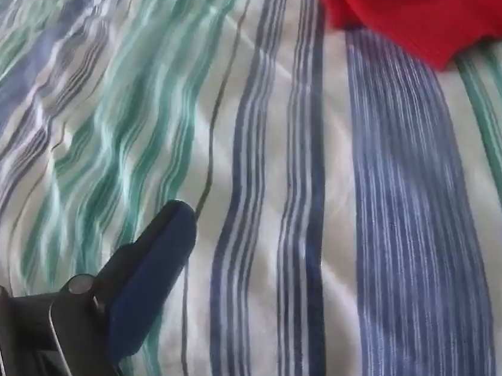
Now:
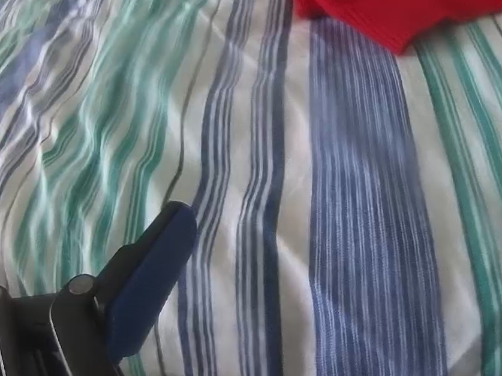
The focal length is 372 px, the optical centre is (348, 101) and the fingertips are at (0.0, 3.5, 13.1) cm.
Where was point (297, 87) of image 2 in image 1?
[335, 101]
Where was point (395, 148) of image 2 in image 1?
[443, 170]
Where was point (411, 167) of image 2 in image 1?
[459, 190]
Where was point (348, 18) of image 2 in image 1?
[387, 31]
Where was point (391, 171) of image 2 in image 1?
[439, 194]
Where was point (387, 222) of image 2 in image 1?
[438, 247]
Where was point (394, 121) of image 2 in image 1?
[439, 140]
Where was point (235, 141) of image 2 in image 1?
[270, 157]
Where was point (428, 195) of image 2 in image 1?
[477, 219]
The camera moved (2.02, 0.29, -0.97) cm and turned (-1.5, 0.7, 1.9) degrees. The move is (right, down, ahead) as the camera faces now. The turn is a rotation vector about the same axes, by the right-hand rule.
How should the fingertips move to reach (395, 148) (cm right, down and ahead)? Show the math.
In image 1: (443, 170)
Lens distortion: small
Corrected for the turn = (443, 170) rotated by (1.5, -0.7, -1.9) degrees = (440, 157)
Shift in x = 440 − 395 = 45 px
Pixels from centre = 440 − 348 = 92 px
Depth = (focal length × move right − pixels from centre × move ahead) / shift = (372 × 2.02 − 92 × (-0.97)) / 45 = (751.44 − (-89.24)) / 45 = 840.68 / 45 = 18.7 cm
Right of the camera = (x − centre x) × depth / focal length = (395 − 348) × 18.7 / 372 = 2.4 cm
Down from the camera = (y − centre y) × depth / focal length = (148 − 101) × 18.7 / 372 = 2.4 cm
From the fingertips = (right, down, depth) − fingertips = (2.4, 2.4, 18.7) − (0.0, 3.5, 13.1) = (2.4, -1.1, 5.6) cm
Is that point where the fingertips would close? no
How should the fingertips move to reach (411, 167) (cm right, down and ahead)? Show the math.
In image 1: (459, 190)
Lens distortion: too large to triangulate
Depth ≈ 17.2 cm
Right of the camera ≈ 3.0 cm
Down from the camera ≈ 3.2 cm
From the fingertips = (right, down, depth) − fingertips = (3.0, 3.2, 17.2) − (0.0, 3.5, 13.1) = (3.0, -0.3, 4.1) cm
Is that point where the fingertips would close? no
